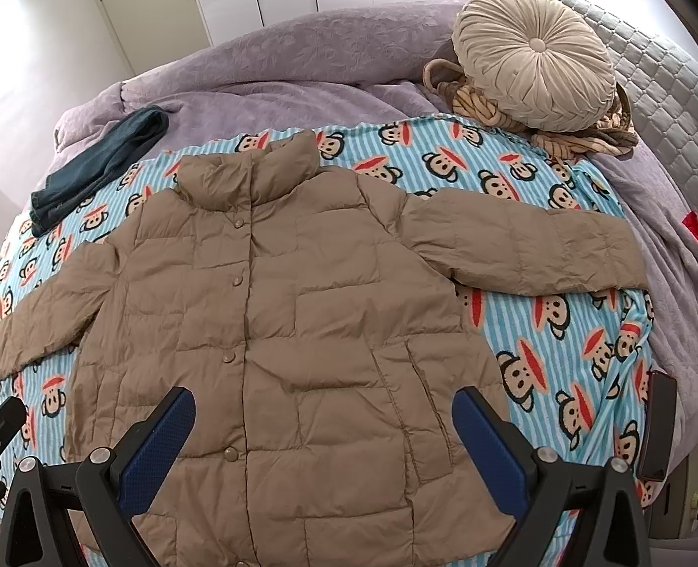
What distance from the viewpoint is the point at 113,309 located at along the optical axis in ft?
1.174

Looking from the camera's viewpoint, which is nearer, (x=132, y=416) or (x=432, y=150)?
(x=132, y=416)

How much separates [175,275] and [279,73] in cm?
64.1

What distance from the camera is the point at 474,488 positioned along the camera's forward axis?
0.244 metres

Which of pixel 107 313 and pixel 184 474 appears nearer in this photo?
pixel 184 474

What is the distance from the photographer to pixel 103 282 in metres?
0.376

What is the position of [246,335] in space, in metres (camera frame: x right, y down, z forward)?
(-0.121, 0.061, 0.343)

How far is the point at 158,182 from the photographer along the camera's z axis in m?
0.519

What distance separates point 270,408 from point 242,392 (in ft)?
0.121

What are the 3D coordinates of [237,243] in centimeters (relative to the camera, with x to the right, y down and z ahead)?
(-16.2, -6.0, 42.5)

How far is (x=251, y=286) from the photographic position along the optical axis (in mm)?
384

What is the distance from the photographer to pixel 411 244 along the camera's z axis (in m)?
0.400

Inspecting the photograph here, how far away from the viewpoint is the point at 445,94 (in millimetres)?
598

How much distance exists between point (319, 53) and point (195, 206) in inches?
21.46

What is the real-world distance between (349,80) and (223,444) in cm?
82.8

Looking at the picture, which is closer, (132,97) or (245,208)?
(245,208)

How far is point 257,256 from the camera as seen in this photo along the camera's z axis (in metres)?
0.415

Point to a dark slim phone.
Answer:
[658,426]
